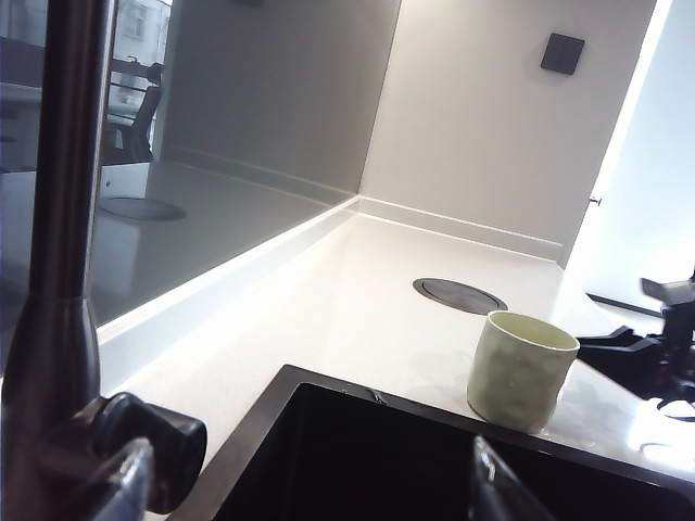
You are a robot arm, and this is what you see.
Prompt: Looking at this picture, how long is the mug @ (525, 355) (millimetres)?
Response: 117 mm

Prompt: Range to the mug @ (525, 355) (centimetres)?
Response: 45.4 cm

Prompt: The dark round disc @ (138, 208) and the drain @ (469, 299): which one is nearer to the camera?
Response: the dark round disc

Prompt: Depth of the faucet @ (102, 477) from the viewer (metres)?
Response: 0.083 m

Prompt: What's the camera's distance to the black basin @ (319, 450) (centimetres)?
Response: 47.0 cm

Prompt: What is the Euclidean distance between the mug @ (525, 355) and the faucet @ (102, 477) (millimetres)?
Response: 423 mm

